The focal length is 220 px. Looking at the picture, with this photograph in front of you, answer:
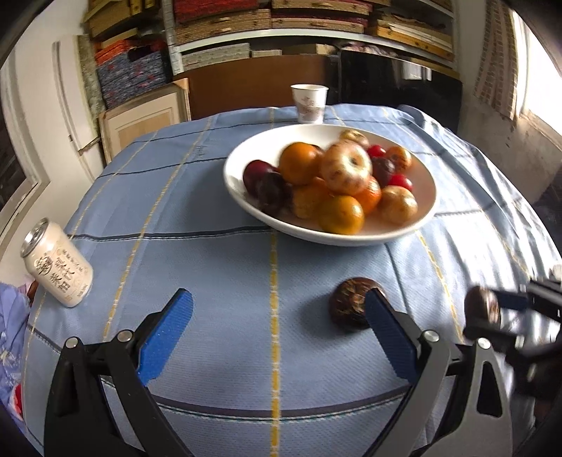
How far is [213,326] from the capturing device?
15.0cm

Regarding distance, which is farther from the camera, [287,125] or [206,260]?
[287,125]

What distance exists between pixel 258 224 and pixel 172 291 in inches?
4.24

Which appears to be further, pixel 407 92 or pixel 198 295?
pixel 407 92

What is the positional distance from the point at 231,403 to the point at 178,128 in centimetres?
57.9

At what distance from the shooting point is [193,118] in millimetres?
1081

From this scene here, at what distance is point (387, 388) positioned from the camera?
10.6 centimetres

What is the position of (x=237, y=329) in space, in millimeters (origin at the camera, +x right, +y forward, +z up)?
(-30, 148, -73)

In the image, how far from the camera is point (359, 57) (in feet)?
2.713

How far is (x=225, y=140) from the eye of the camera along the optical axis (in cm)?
38.4

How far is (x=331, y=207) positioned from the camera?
16.2 centimetres

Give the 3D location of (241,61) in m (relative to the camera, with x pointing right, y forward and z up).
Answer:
(-0.199, 0.907, 0.935)

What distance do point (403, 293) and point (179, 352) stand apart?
0.187 metres

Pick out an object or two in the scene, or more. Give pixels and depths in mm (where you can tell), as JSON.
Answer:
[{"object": "blue checked tablecloth", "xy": [210, 210], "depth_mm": 241}, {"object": "white bowl", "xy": [426, 210], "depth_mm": 176}, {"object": "drink can", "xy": [58, 264]}, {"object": "paper cup", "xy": [309, 98], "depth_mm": 372}]

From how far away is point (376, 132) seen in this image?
39.2cm

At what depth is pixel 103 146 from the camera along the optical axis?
3.258 feet

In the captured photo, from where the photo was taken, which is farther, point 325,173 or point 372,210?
point 372,210

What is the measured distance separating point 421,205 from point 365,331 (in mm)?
146
